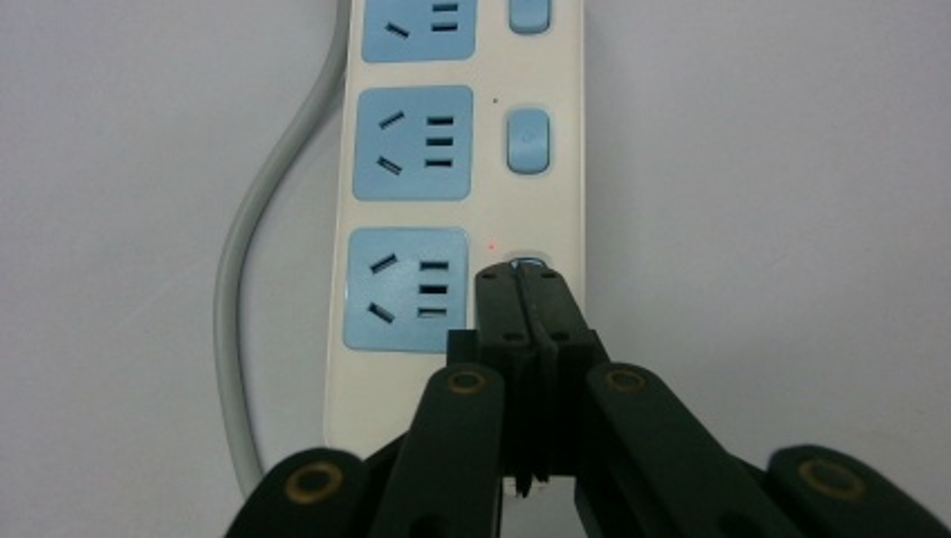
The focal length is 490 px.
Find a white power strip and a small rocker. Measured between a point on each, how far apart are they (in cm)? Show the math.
White power strip: pixel (458, 202), depth ≈ 13.6 cm
Small rocker: pixel (528, 263), depth ≈ 12.7 cm
Gap across the image ≈ 2.5 cm
Depth gap = 13.6 - 12.7 = 0.9 cm
Straight-line distance = √(gap across the image² + depth gap²) = √(2.5² + 0.9²) = 2.7 cm
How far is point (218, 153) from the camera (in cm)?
18.0
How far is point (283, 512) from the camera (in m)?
0.052
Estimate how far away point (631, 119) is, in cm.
16.2
